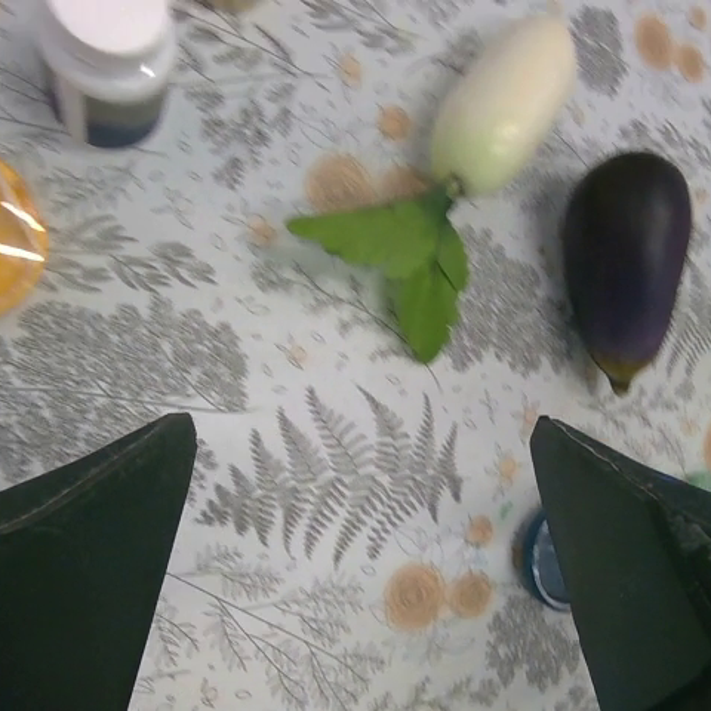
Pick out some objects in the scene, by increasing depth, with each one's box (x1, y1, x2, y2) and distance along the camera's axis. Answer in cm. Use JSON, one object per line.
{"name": "white-capped bottle", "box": [36, 0, 176, 147], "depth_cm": 20.1}
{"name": "white radish", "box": [431, 16, 578, 196], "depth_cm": 30.5}
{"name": "purple eggplant", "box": [563, 153, 692, 394], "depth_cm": 33.0}

